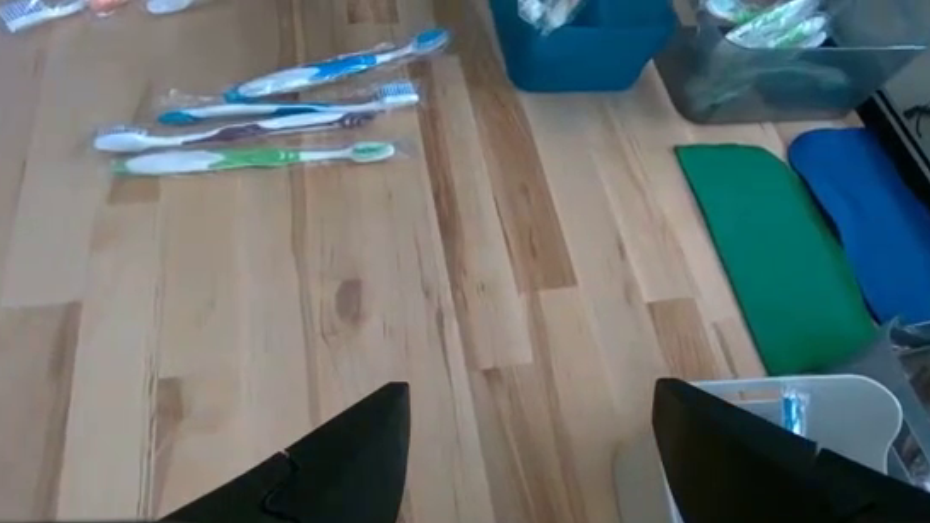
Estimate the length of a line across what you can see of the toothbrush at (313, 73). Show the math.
True size ≈ 18.6 cm
Edge pixels: (225, 98), (448, 36)
Size in pixels = sqrt((448 - 225)^2 + (98 - 36)^2) = 231 px
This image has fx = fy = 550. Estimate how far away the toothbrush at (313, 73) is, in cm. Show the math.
Depth = focal length * true size / size in pixels = 550 * 18.6 / 231 = 44.3 cm
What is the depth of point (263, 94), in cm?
40.6
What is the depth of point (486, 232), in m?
0.391
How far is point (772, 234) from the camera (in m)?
0.425
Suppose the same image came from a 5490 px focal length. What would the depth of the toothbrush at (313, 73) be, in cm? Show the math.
Depth = focal length * true size / size in pixels = 5490 * 18.6 / 231 = 442.1 cm
